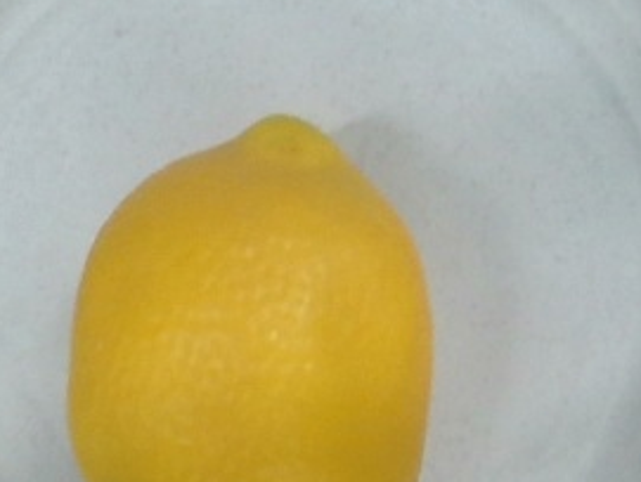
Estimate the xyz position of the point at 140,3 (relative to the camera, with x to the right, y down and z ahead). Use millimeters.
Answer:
(-37, -49, 188)

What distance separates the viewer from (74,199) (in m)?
0.195

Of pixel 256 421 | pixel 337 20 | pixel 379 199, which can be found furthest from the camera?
pixel 337 20

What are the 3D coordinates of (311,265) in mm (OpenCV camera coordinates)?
(-1, 4, 138)

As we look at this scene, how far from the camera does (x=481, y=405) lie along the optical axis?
0.198m

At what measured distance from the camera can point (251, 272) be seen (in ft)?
0.447

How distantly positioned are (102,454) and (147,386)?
16 mm

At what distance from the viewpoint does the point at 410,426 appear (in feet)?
0.495

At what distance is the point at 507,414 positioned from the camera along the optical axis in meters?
0.198

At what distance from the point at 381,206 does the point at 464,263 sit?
1.77 inches

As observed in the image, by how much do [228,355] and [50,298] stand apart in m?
0.078

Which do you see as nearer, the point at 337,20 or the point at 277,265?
the point at 277,265

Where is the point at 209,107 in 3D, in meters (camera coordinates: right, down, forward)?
(-0.023, -0.028, 0.192)

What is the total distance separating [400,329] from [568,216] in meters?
0.061

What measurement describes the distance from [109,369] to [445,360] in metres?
0.083

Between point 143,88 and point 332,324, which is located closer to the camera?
point 332,324

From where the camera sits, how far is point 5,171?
7.60 inches

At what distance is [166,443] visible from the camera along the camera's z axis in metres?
0.136

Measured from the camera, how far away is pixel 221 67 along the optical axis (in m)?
0.191

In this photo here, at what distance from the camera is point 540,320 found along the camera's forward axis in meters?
0.194

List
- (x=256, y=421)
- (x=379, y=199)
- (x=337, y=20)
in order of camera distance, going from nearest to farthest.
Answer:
1. (x=256, y=421)
2. (x=379, y=199)
3. (x=337, y=20)

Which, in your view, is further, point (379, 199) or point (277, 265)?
point (379, 199)

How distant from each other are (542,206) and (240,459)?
0.089m
